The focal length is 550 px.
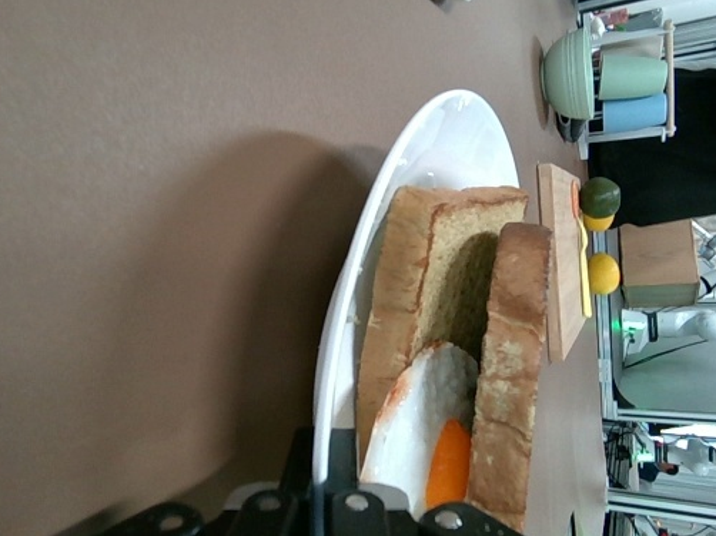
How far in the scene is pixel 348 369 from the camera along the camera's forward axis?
189 millimetres

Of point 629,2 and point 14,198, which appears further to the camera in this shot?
point 629,2

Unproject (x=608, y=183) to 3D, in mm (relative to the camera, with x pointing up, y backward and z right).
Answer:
(133, -858, 393)

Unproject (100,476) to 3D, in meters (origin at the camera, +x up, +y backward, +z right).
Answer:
(-0.045, -0.119, -0.055)

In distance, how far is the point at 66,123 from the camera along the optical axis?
0.115 meters

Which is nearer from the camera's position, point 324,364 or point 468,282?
point 324,364

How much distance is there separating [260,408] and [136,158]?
82mm

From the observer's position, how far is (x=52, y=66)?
0.367 ft

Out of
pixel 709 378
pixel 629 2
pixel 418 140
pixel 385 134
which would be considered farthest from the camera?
pixel 709 378

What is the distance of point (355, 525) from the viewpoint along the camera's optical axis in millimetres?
110

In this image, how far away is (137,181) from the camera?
0.131m

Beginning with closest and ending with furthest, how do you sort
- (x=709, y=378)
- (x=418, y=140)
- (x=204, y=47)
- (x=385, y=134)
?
(x=204, y=47) < (x=418, y=140) < (x=385, y=134) < (x=709, y=378)

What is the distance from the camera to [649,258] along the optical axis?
102.17 inches

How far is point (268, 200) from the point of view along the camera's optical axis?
0.580ft

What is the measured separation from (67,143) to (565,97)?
701 mm

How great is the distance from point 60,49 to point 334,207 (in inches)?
4.55

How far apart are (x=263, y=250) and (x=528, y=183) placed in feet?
1.558

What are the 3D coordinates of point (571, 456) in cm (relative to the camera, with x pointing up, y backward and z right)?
(-27.4, -80.4, 30.9)

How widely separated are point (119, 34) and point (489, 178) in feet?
0.569

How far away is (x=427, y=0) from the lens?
0.323 m

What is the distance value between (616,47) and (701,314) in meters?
1.688

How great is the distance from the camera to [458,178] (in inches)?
9.33

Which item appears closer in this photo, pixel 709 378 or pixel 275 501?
pixel 275 501
